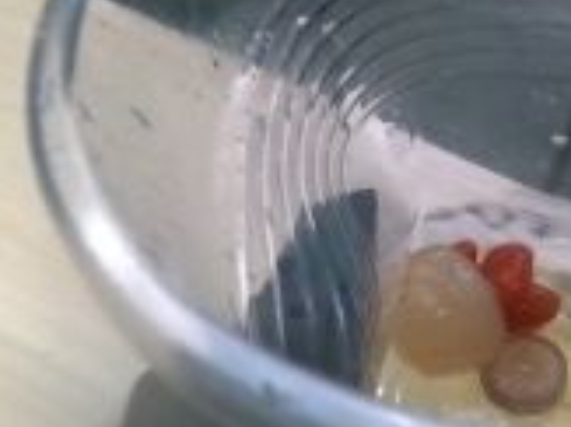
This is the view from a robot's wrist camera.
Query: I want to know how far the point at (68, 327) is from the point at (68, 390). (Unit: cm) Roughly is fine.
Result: Best guess: 4 cm.
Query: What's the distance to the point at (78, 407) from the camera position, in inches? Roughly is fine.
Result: It's 15 in away.
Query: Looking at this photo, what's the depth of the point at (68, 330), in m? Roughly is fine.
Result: Approximately 0.41 m.
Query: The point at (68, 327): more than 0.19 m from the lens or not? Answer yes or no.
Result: Yes.
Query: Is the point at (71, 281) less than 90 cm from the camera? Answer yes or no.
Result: Yes.
